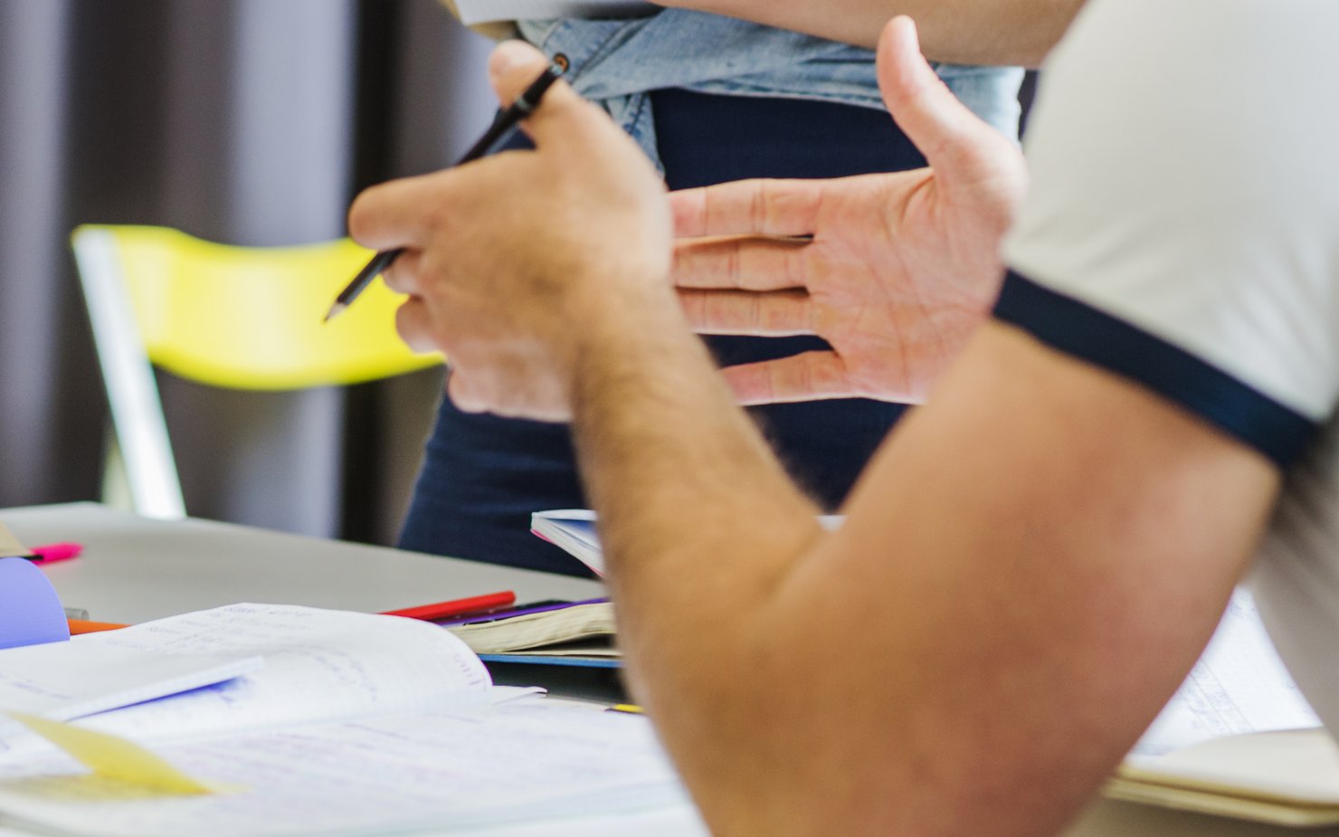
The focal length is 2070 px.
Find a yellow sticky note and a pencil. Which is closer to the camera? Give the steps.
Yellow sticky note: at (116, 756), depth ≈ 78.3 cm
Pencil: at (470, 156), depth ≈ 93.5 cm
Comparison: 78.3 < 93.5
Closer: yellow sticky note
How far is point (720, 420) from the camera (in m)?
0.767
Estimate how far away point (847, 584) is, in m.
0.688
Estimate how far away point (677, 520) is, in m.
0.736
